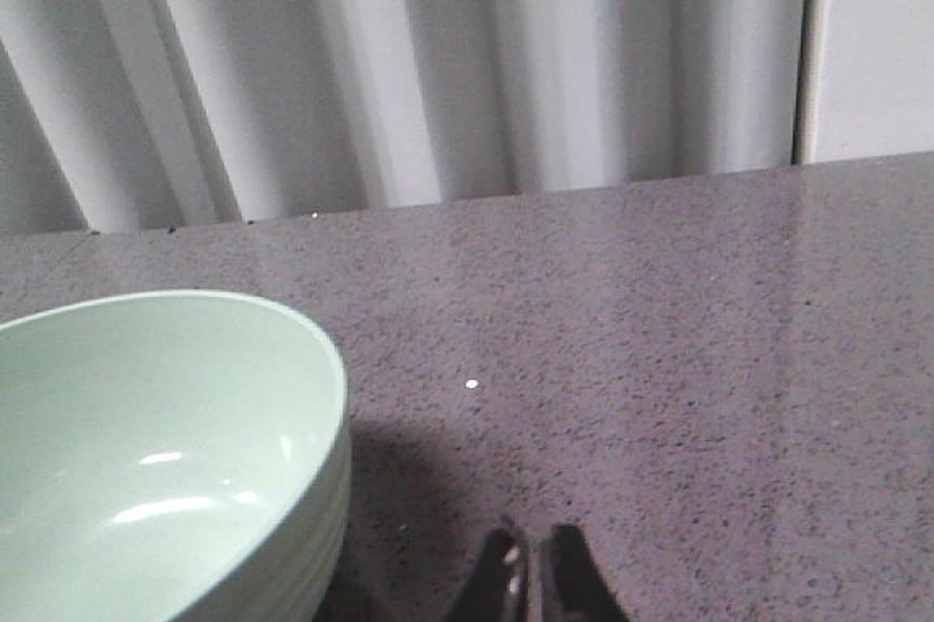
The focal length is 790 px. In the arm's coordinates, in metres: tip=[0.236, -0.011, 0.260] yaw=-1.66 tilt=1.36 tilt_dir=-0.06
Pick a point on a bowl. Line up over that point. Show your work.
Bowl: at (174, 436)
Going straight down, the gripper lands: below the picture
Gap right in the picture: about -0.162 m
Gap up in the picture: about 0.190 m
Picture right, in the arm's axes = (cos(yaw), sin(yaw)) = (cos(-1.66), sin(-1.66)) = (-0.089, -0.996)
Picture up, in the arm's axes = (-sin(yaw), cos(yaw)) = (0.996, -0.089)
Move = gap right * picture right + gap up * picture up = -0.162 * (-0.089, -0.996) + 0.190 * (0.996, -0.089) = (0.204, 0.144) m
Target = tip + move = (0.236, -0.011) + (0.204, 0.144) = (0.440, 0.133) m
Length of the move = sqrt(0.204^2 + 0.144^2) = 0.250 m
Lined up to begin with (within 0.02 m)? 0.250 >= 0.02, so no
